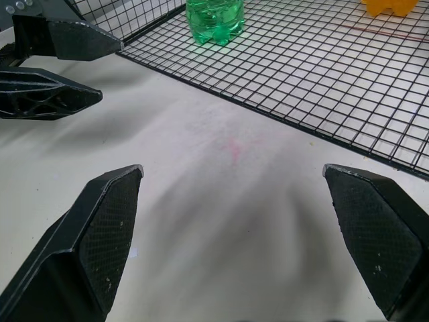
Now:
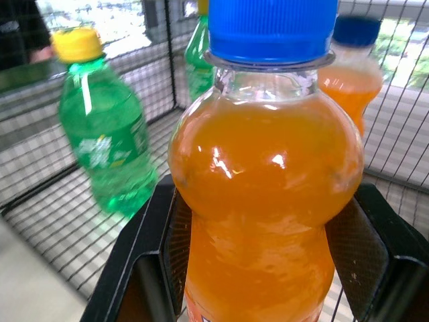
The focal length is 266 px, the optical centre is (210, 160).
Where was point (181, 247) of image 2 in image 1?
on the gripper
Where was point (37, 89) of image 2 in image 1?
out of view
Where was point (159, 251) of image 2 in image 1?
on the gripper
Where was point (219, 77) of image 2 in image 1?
out of view
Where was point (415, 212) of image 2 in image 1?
out of view
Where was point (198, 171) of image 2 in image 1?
out of view
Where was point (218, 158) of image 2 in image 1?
out of view
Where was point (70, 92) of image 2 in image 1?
out of view
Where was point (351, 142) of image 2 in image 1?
out of view
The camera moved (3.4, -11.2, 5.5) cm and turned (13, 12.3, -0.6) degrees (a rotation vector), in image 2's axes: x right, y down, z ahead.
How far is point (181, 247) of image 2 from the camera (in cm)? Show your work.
Match in image 1: it moves with the camera, so can't triangulate
Depth ≈ 7.3 cm
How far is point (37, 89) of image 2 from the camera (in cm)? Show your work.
Match in image 1: out of view, so can't triangulate
Depth ≈ 33.9 cm
